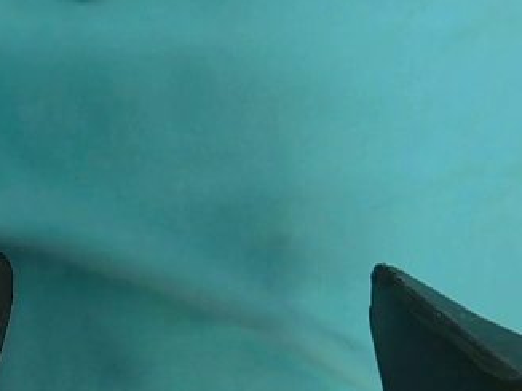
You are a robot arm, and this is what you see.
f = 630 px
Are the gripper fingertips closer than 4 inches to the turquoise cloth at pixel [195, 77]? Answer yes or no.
Yes.

